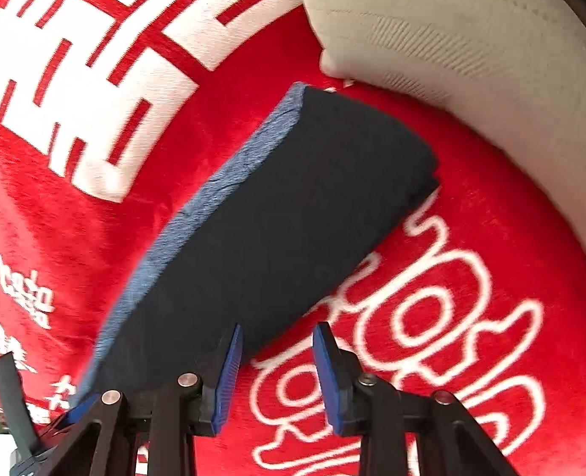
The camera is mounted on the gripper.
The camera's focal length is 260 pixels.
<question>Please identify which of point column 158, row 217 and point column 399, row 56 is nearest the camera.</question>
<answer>Point column 399, row 56.</answer>
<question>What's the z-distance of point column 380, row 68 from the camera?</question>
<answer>5.6 inches.</answer>
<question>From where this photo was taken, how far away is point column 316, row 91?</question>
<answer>6.8 inches.</answer>
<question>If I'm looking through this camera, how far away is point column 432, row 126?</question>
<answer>5.6 inches.</answer>
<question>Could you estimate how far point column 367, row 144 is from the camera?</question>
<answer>5.6 inches.</answer>
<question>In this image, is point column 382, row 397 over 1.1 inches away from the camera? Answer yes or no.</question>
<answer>Yes.</answer>
